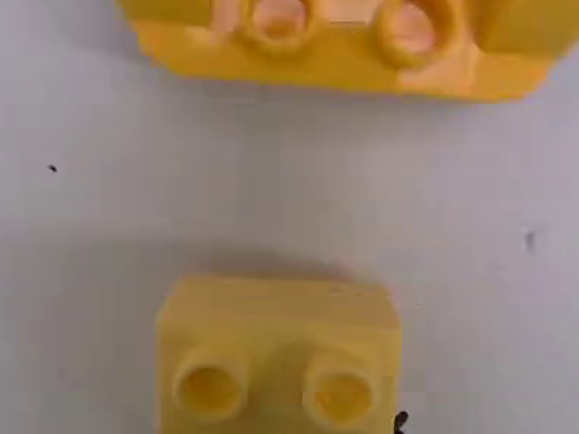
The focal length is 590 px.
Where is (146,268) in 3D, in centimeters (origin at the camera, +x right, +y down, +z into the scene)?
(-2.4, 0.9, 9.9)

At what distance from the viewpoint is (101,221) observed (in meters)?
0.097

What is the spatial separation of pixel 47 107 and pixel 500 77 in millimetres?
68

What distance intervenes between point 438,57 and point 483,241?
3.8 cm

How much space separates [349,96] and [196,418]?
0.178ft

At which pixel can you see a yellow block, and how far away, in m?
(275,415), 0.077 m

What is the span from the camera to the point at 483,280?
0.102 meters

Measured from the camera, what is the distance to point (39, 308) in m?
0.099

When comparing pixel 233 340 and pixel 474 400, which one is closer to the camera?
pixel 233 340

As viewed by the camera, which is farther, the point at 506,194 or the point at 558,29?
the point at 506,194

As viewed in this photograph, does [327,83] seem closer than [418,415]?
Yes

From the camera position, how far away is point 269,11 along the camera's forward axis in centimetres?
7.3

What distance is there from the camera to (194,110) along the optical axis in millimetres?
95

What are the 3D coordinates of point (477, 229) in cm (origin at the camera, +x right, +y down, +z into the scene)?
(3.2, 0.2, 10.0)

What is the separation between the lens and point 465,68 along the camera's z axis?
76mm

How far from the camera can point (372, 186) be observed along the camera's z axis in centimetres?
9.8

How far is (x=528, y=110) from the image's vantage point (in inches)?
3.82

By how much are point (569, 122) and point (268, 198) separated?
0.050m
